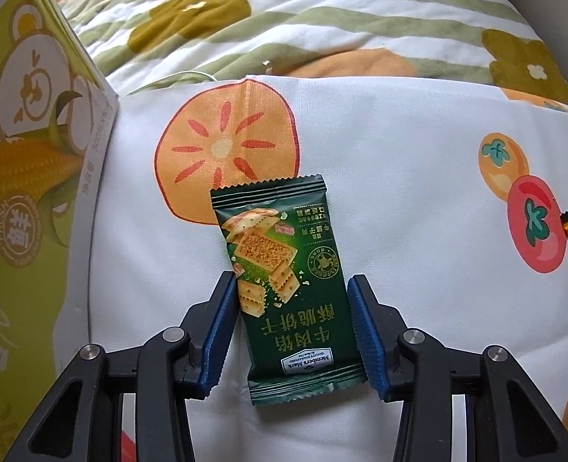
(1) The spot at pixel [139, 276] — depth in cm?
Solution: 12.2 cm
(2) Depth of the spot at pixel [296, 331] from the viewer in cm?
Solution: 11.2 cm
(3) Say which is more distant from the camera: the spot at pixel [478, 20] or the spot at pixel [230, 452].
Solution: The spot at pixel [478, 20]
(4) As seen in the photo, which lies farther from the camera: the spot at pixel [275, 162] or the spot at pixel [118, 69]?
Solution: The spot at pixel [118, 69]
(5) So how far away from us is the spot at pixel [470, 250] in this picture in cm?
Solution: 12.3 cm
